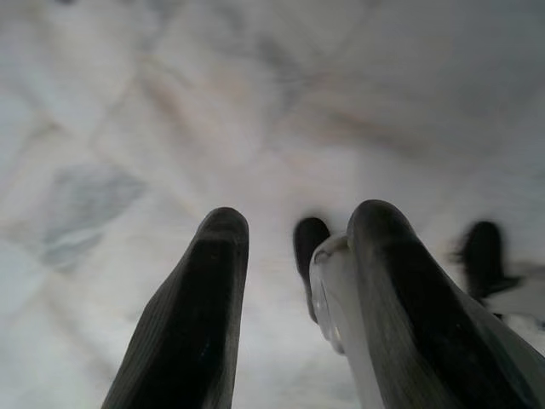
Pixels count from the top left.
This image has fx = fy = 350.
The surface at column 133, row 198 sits 67.5 centimeters from the camera.
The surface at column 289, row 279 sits 65.5 centimeters from the camera.
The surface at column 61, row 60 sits 78.4 centimeters from the camera.
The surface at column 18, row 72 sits 80.4 centimeters from the camera.
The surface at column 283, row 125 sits 66.1 centimeters from the camera.
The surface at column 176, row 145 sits 66.6 centimeters from the camera.
